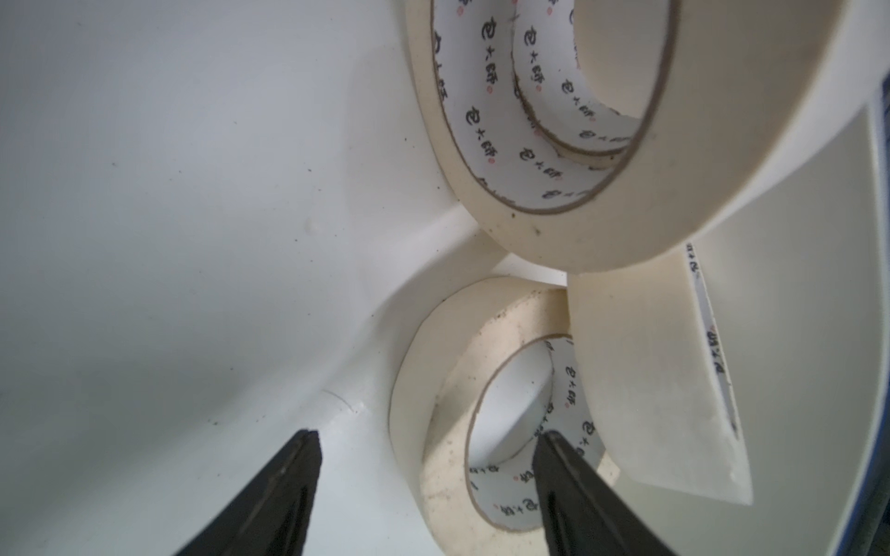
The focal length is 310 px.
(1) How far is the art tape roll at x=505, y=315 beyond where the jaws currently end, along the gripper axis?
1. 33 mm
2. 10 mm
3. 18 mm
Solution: 1
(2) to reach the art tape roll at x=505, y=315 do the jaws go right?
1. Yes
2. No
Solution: 1
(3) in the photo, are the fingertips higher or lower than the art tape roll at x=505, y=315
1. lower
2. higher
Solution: 1
